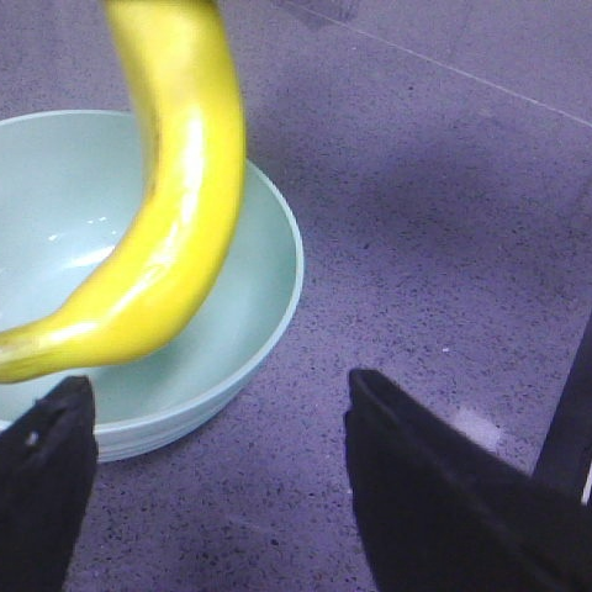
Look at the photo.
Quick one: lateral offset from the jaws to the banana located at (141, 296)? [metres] left: 0.03 metres
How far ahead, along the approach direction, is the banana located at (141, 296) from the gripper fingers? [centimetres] 11 centimetres
